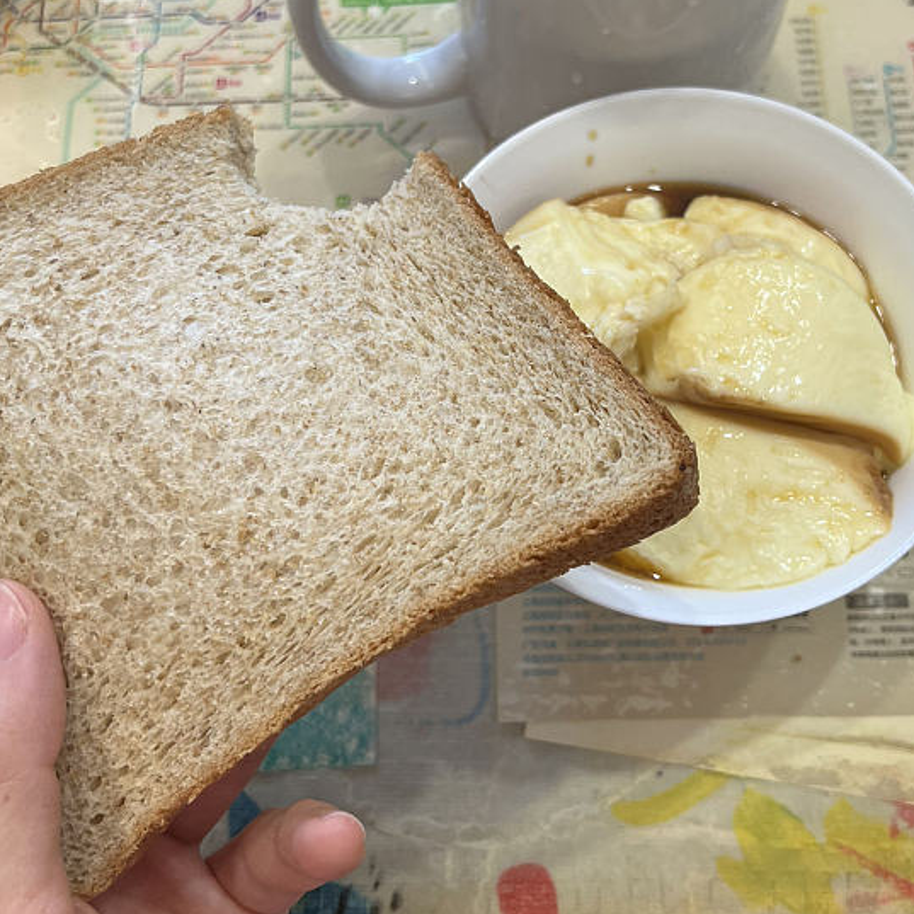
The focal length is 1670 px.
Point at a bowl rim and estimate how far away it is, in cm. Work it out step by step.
Location: (845, 572)
Edge pixels: (773, 102), (773, 618)
Size in the image = 618 − 102 = 516 px
Physical size ≈ 10.3 cm
Depth = focal length × physical size / size in the image = 1670 × 10.3 / 516 = 33.3 cm
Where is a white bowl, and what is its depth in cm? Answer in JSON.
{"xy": [833, 205], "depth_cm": 37.6}
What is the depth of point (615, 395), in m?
0.330
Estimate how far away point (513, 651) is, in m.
0.378
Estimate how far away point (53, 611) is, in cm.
32.1
